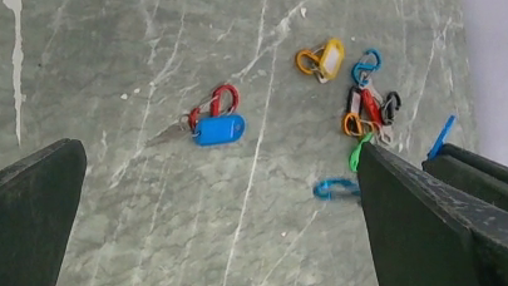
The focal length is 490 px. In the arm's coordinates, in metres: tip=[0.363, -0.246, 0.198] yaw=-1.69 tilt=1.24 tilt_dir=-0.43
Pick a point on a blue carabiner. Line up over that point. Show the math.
Blue carabiner: at (322, 191)
Spot straight below the gripper: (34, 184)
Gap right in the image ≈ 0.256 m
Gap up in the image ≈ 0.006 m
Image right, in the arm's axes = (cos(yaw), sin(yaw)) = (cos(-1.69), sin(-1.69)) = (-0.119, -0.993)
Image up, in the arm's axes = (-sin(yaw), cos(yaw)) = (0.993, -0.119)
Move = gap right · image right + gap up · image up = 0.256 · (-0.119, -0.993) + 0.006 · (0.993, -0.119) = (-0.025, -0.255) m
Goal = tip + move = (0.363, -0.246) + (-0.025, -0.255) = (0.338, -0.501) m
Length of the move = √((-0.025)² + (-0.255)²) = 0.256 m
Lined up to begin with (within 0.02 m)? 0.256 ≥ 0.02, so no
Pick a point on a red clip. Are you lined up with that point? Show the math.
Red clip: at (213, 102)
Spot straight below the gripper: (34, 184)
Gap right in the image ≈ 0.127 m
Gap up in the image ≈ 0.069 m
Image right, in the arm's axes = (cos(yaw), sin(yaw)) = (cos(-1.69), sin(-1.69)) = (-0.119, -0.993)
Image up, in the arm's axes = (-sin(yaw), cos(yaw)) = (0.993, -0.119)
Move = gap right · image right + gap up · image up = 0.127 · (-0.119, -0.993) + 0.069 · (0.993, -0.119) = (0.053, -0.134) m
Goal = tip + move = (0.363, -0.246) + (0.053, -0.134) = (0.416, -0.380) m
Length of the move = √(0.053² + (-0.134)²) = 0.144 m
Lined up (within 0.02 m)? 0.144 ≥ 0.02, so no
